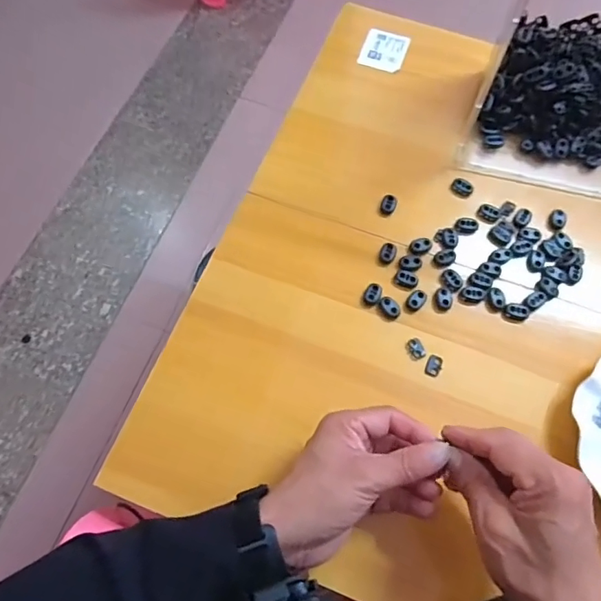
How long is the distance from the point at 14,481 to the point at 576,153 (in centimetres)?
95.8

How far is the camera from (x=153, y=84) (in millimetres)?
1200

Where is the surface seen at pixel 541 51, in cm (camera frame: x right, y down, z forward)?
(24.3, -25.0, 49.5)

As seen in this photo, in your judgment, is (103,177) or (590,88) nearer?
(590,88)

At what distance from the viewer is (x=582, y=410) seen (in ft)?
1.298

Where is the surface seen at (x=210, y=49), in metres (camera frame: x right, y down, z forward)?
(-0.232, -0.649, 1.269)

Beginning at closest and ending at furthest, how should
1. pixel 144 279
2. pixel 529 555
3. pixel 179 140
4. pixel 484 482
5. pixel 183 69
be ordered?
pixel 529 555 → pixel 484 482 → pixel 144 279 → pixel 179 140 → pixel 183 69

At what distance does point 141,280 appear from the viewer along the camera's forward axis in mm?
998

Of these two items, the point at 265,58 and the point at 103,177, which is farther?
the point at 265,58

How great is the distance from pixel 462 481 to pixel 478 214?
27.2 cm

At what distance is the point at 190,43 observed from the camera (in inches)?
49.30

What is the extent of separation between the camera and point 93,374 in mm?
930

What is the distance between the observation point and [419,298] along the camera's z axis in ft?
1.474

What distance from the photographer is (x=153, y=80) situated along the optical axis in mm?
1200

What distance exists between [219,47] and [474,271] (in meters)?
1.101

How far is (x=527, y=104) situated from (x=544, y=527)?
0.409m

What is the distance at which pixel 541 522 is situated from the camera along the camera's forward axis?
27.9 centimetres

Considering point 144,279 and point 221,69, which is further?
point 221,69

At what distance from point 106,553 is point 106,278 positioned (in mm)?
766

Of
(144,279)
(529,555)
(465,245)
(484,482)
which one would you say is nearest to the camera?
(529,555)

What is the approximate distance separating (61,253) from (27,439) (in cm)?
37.8

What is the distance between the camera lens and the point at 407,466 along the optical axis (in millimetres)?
329

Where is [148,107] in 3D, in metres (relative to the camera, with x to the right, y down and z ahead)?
(-0.364, -0.463, 1.180)
